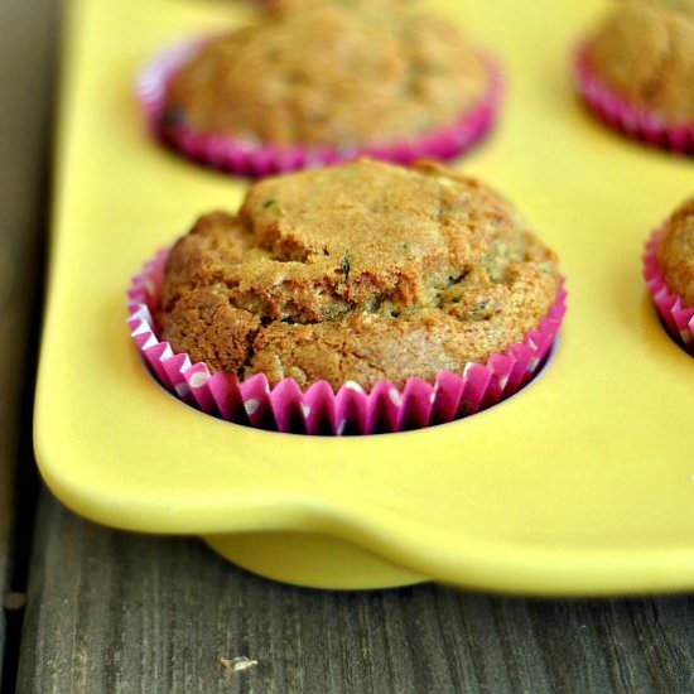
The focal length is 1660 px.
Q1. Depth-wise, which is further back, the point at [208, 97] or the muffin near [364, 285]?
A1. That's the point at [208, 97].

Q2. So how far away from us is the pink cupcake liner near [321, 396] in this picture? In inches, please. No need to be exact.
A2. Estimated at 10 in.

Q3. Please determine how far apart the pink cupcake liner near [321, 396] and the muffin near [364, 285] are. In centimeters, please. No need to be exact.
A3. Approximately 2 cm.

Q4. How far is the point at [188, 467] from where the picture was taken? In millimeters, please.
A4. I'd estimate 246 mm.

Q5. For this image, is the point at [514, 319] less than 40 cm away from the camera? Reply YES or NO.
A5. YES

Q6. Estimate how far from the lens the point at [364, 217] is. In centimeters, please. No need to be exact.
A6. The camera is 27 cm from the point at [364, 217].

